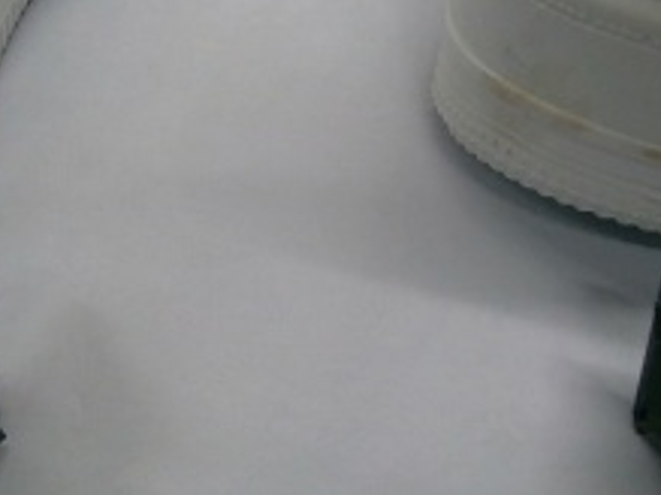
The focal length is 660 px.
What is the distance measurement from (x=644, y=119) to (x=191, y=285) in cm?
9.4

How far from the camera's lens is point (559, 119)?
13.7cm

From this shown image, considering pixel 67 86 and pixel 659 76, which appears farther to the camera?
pixel 67 86

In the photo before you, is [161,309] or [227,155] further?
[227,155]

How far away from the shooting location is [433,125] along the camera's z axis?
0.177 m

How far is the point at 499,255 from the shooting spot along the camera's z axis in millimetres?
151

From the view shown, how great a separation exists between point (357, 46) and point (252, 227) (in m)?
0.074

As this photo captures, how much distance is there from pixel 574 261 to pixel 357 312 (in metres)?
0.051

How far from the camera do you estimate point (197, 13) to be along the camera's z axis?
0.651 ft

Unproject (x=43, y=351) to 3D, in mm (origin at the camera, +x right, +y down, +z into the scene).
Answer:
(-58, 21, 126)

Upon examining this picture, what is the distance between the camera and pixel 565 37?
12.8 centimetres

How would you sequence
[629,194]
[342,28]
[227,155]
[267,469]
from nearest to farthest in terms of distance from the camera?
[267,469]
[629,194]
[227,155]
[342,28]

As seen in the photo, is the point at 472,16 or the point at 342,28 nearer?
the point at 472,16

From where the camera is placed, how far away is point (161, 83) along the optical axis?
178 mm

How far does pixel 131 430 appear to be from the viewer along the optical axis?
118 millimetres

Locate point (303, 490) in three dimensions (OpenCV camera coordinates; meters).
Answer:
(-0.005, 0.043, 0.115)

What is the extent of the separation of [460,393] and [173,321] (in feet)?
0.193

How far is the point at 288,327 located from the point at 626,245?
3.14 inches

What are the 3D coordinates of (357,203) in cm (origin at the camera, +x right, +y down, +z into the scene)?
(0.6, -1.0, 15.7)

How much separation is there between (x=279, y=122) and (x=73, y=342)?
0.078m

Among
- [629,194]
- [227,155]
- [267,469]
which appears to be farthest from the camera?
[227,155]

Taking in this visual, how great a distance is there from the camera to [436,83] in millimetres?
164

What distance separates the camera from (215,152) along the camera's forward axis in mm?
164
